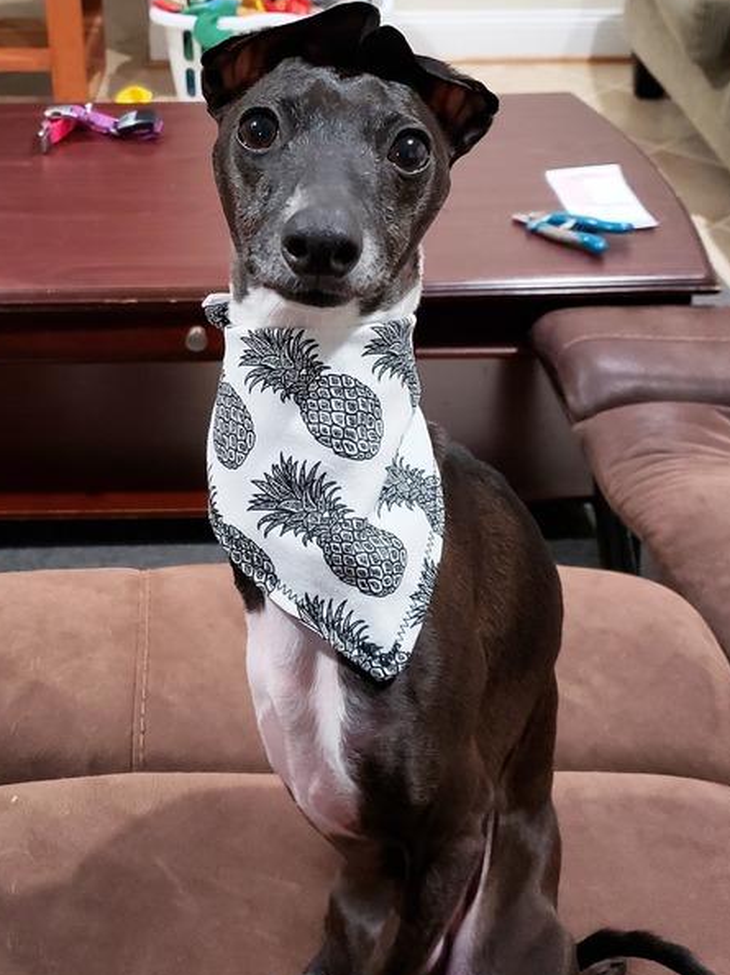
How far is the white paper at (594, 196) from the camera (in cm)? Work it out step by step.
Endpoints: (545, 171), (657, 225)
Actual span: about 20.9 cm
Span in pixels = sqrt((657 - 545)^2 + (225 - 171)^2) = 124 px
Focal length: about 1190 px
Distance = focal length * actual span / span in pixels = 1190 * 20.9 / 124 = 200.6 cm
